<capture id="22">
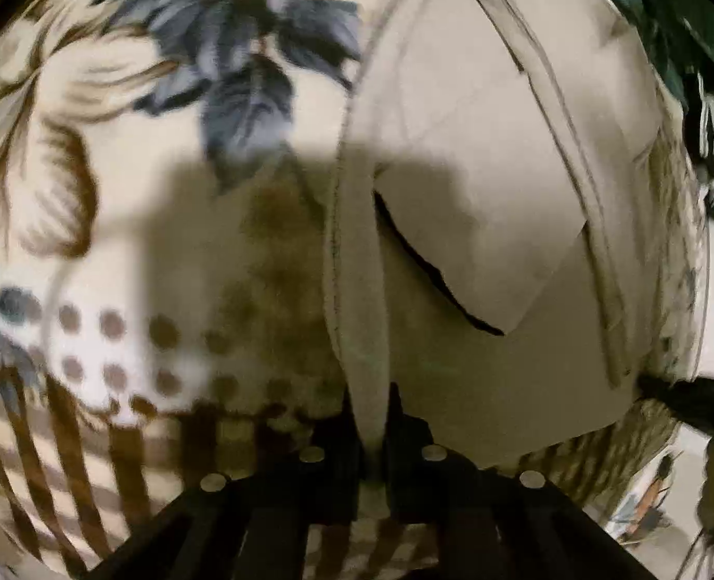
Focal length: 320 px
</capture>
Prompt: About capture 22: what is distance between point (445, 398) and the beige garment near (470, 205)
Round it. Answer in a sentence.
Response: In the real scene, point (445, 398) and the beige garment near (470, 205) are separated by 9 cm, point to point.

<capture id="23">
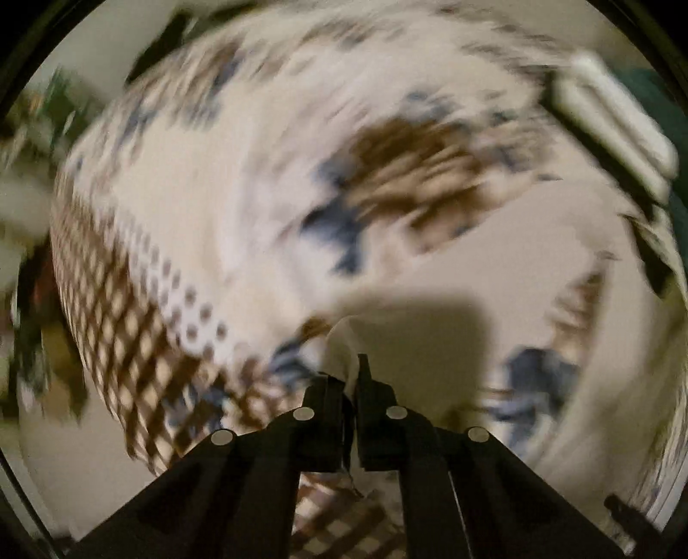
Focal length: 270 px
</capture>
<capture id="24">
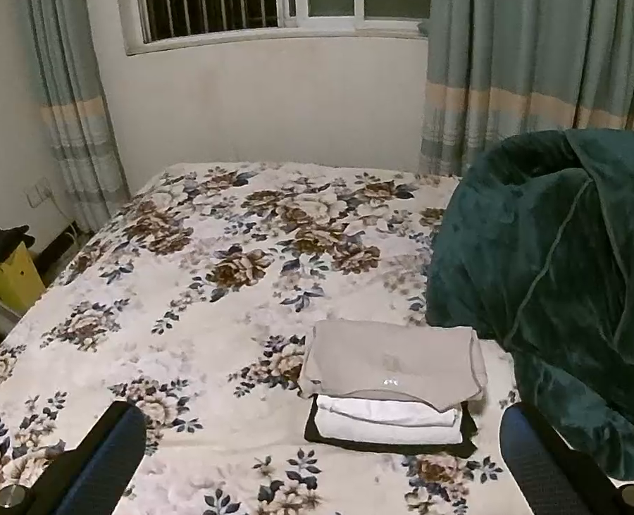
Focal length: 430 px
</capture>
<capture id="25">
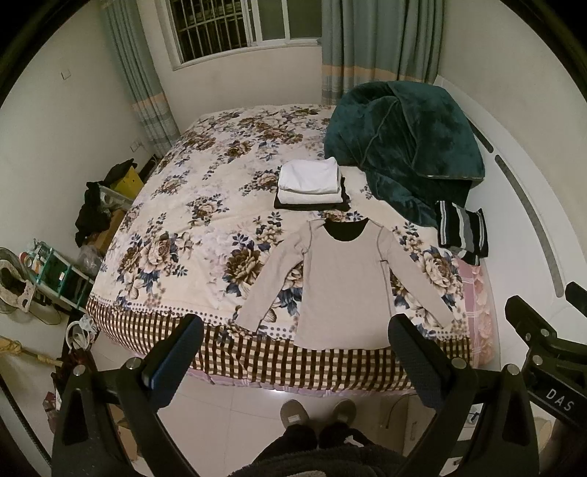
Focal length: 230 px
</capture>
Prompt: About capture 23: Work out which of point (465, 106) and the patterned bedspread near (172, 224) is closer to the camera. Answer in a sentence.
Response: Of point (465, 106) and the patterned bedspread near (172, 224), the camera is closer to the patterned bedspread near (172, 224).

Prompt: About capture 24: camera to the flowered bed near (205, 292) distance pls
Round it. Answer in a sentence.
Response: The flowered bed near (205, 292) sits 106 cm from the camera.

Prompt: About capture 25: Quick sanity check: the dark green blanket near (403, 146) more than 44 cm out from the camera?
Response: yes

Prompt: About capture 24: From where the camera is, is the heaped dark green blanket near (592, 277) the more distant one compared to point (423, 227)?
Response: no

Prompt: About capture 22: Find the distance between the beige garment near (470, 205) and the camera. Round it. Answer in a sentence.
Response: The distance from the camera to the beige garment near (470, 205) is 14 cm.

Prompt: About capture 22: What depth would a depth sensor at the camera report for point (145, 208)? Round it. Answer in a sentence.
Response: Looking through the camera, point (145, 208) is about 9 cm away.

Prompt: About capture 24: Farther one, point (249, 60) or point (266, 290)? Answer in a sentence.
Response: Of point (249, 60) and point (266, 290), the one sitting further away is point (249, 60).

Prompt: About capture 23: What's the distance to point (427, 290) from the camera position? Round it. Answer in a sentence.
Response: From where the picture was taken, point (427, 290) is about 17 cm away.

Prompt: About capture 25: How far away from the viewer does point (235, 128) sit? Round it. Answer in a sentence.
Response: The distance between the lens and point (235, 128) is 130 cm.

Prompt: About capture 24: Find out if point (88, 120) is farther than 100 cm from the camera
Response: yes

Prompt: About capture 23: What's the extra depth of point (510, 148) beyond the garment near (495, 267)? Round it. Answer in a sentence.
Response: Relative to the garment near (495, 267), point (510, 148) is further back by 3 cm.

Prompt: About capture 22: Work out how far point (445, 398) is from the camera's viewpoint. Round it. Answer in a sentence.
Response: Point (445, 398) lies at roughly 14 cm from the camera.

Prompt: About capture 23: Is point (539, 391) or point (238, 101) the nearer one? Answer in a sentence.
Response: When point (539, 391) and point (238, 101) are compared by distance to the camera, the closer is point (539, 391).

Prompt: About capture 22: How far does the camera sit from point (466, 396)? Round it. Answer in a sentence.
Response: The depth at point (466, 396) is 15 cm.

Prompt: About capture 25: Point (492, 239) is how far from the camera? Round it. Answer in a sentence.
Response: The image puts point (492, 239) at a depth of 70 cm.

